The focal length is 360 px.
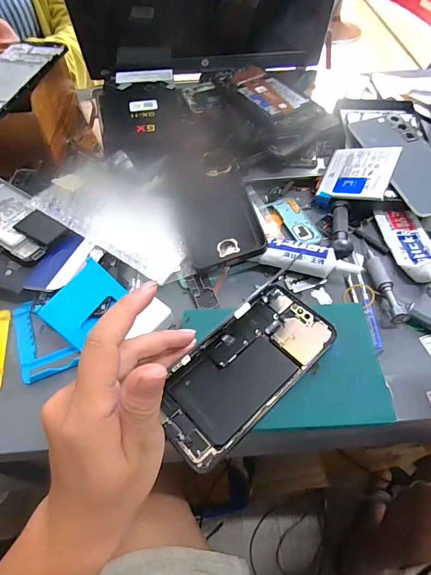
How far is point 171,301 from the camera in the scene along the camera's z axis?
1.182ft

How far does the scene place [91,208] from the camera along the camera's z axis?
0.395 meters

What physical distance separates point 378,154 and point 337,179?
0.158 feet

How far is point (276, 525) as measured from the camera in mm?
856

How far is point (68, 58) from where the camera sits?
64.4 cm

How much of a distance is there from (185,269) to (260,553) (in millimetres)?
787

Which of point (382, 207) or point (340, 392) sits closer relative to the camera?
point (340, 392)

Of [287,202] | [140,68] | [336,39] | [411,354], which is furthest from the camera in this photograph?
[336,39]

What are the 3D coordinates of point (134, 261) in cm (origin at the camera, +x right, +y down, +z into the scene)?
(-8.1, -2.6, 36.5)

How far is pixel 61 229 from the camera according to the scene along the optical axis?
1.238 feet

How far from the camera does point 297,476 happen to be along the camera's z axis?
2.057ft

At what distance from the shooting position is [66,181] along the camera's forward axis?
1.355 feet

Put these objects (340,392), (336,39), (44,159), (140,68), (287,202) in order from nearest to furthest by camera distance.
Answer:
1. (340,392)
2. (287,202)
3. (44,159)
4. (140,68)
5. (336,39)

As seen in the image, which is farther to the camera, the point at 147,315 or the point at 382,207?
the point at 382,207

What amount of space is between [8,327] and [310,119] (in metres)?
0.401

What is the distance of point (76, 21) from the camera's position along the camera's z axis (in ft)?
1.559

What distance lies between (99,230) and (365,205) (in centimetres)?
29.6

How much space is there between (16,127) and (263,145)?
28.0 centimetres

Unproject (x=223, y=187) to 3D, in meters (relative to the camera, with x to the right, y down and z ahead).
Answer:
(0.009, -0.112, 0.409)

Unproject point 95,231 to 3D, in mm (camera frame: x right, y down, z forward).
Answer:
(-124, -58, 377)

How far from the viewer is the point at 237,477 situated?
713 mm

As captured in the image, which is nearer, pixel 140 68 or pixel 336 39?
pixel 140 68

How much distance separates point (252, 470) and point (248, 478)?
19 millimetres
